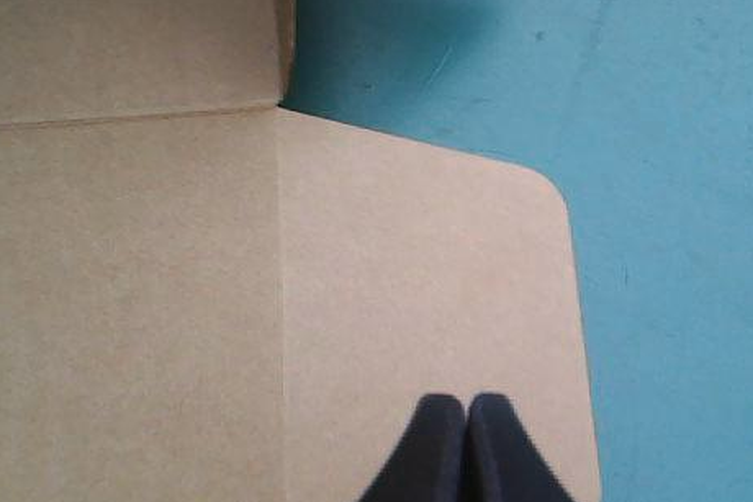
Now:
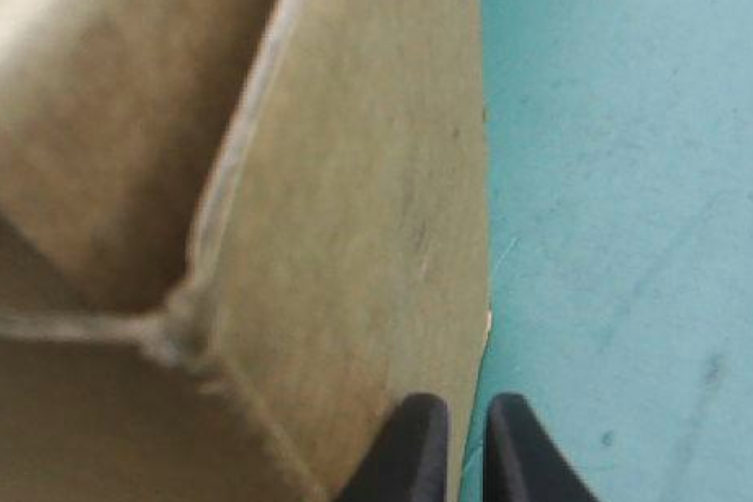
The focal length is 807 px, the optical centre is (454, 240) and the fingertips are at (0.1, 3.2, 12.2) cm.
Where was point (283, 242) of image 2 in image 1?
out of view
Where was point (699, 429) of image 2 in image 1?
[602, 25]
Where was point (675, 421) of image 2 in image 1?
[585, 21]
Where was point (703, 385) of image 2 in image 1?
out of view
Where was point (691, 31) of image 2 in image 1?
out of view
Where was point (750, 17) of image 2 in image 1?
out of view
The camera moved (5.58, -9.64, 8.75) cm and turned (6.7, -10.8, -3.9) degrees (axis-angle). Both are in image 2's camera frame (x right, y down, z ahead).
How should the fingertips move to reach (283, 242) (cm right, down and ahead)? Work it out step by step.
Match in image 1: out of view, so can't triangulate
Depth by eye ~ 7.7 cm
Right of the camera = (x - centre x) * depth / focal length = (283 - 454) * 7.7 / 807 = -1.6 cm
Down from the camera = (y - centre y) * depth / focal length = (242 - 240) * 7.7 / 807 = 0.0 cm
Offset = (right, down, depth) - fingertips = (-1.6, 0.0, 7.7) - (0.1, 3.2, 12.2) = (-1.7, -3.2, -4.5) cm
Would the fingertips close on that exact spot? no
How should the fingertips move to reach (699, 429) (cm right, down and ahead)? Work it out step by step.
Match in image 1: (602, 25)
Lens distortion: small
Without the rotation = (602, 25) rotated by (-6.7, 10.8, 3.9) degrees = (773, 131)
Parallax in y = 131 - 429 = -298 px
Pixels from centre = 131 - 240 = -109 px
Depth = (focal length * move down - pixels from centre * move ahead) / parallax = (807 * (-9.64) - (-109) * 8.75) / (-298) = (-7779.48 - (-953.75)) / (-298) = -6825.73 / (-298) = 22.9 cm
Right of the camera = (x - centre x) * depth / focal length = (699 - 454) * 22.9 / 807 = 7.0 cm
Down from the camera = (y - centre y) * depth / focal length = (429 - 240) * 22.9 / 807 = 5.4 cm
Offset = (right, down, depth) - fingertips = (7.0, 5.4, 22.9) - (0.1, 3.2, 12.2) = (6.9, 2.2, 10.7) cm
Would the fingertips close on that exact spot? no
